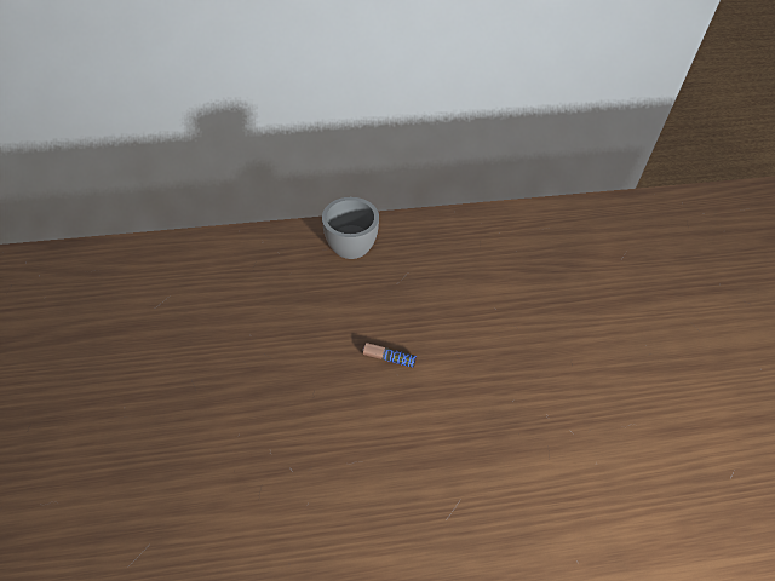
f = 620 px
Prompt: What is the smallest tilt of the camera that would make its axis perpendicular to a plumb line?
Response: approx. 51 deg

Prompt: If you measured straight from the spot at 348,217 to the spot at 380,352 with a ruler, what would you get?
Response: approx. 6.1 inches

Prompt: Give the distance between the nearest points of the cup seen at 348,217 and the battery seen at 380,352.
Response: approx. 3.8 inches

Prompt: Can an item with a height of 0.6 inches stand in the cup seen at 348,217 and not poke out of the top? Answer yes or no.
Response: yes

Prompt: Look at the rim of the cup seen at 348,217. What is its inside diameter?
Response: approx. 1.7 inches

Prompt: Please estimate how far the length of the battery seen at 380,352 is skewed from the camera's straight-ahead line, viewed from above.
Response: approx. 75 deg

